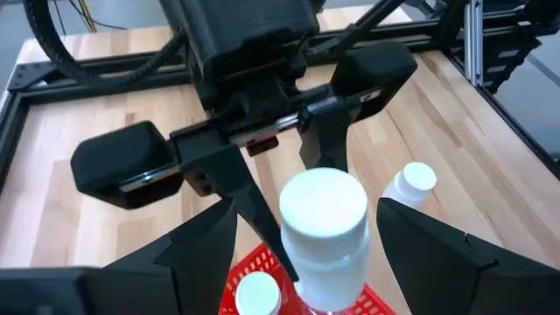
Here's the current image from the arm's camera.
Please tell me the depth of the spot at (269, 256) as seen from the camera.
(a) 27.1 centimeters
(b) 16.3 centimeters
(a)

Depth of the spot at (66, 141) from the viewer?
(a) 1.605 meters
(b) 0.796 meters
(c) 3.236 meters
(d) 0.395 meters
(d)

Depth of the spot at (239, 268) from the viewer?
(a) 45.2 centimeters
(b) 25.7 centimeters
(b)

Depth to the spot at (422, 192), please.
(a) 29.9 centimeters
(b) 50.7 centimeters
(a)

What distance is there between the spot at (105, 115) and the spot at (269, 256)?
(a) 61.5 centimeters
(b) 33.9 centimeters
(b)

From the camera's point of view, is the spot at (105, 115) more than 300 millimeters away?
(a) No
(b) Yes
(b)

